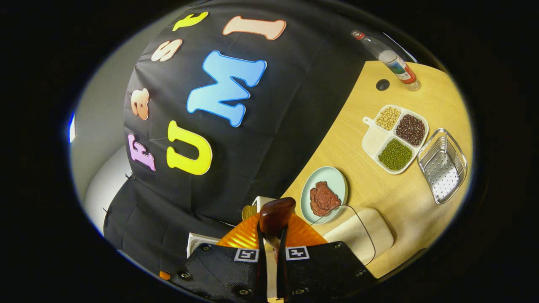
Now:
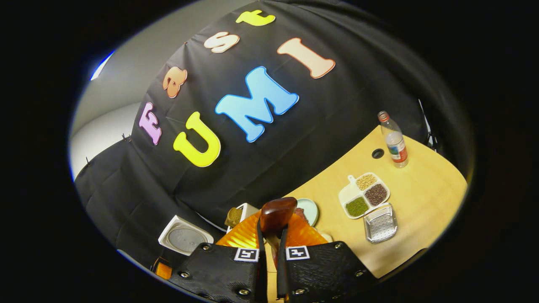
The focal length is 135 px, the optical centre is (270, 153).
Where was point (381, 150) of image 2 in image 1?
[385, 81]
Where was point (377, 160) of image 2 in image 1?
[386, 90]
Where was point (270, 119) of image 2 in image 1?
[246, 94]
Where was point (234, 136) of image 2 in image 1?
[218, 127]
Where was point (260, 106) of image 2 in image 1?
[230, 86]
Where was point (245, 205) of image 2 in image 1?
[258, 199]
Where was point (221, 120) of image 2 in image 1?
[198, 118]
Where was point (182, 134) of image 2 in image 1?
[170, 148]
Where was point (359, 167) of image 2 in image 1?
[370, 105]
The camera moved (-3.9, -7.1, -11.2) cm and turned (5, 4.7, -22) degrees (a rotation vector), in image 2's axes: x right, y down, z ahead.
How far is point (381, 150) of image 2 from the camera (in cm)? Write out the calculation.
In image 1: (385, 81)
Lens distortion: too large to triangulate
Estimated depth ≈ 39.5 cm
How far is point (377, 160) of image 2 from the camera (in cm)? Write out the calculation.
In image 1: (386, 90)
Lens distortion: too large to triangulate
Estimated depth ≈ 38.9 cm
